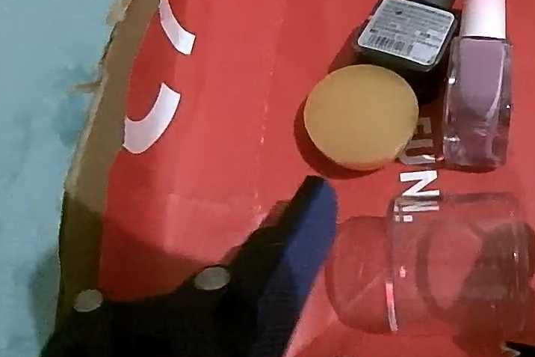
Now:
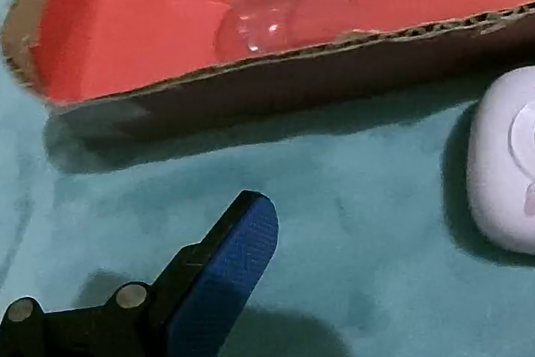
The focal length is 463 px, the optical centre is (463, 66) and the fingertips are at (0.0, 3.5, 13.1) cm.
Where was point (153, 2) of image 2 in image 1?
[225, 220]
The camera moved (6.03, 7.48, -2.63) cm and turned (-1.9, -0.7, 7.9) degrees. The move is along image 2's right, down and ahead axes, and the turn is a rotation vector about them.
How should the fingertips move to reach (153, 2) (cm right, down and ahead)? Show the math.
Same point in image 1: (225, 220)
Lens distortion: too large to triangulate
Estimated depth ≈ 14.9 cm
Right of the camera ≈ -12.0 cm
Down from the camera ≈ -2.5 cm
From the fingertips = (right, down, depth) − fingertips = (-12.0, -2.5, 14.9) − (0.0, 3.5, 13.1) = (-12.0, -6.0, 1.8) cm
Between the fingers? no
